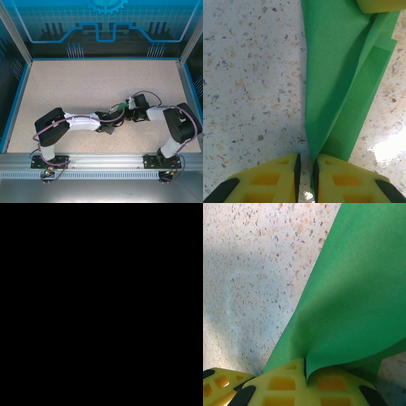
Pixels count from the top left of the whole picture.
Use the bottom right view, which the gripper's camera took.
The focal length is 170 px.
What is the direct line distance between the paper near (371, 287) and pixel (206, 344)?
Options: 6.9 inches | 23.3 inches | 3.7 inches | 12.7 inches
12.7 inches
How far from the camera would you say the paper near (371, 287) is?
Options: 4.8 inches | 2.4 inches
2.4 inches
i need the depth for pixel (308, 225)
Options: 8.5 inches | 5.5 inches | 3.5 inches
3.5 inches
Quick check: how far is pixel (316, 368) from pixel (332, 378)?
0.3 inches
